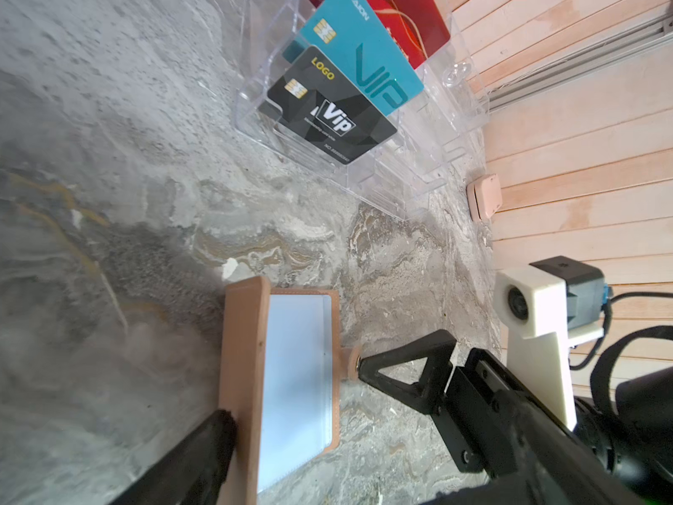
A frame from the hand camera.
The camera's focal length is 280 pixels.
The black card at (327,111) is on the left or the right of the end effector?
Left, judging by the image.

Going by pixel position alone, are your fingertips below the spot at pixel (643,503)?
No.

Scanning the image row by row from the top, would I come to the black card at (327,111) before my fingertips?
Yes.

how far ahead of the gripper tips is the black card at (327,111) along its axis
14.1 cm ahead.

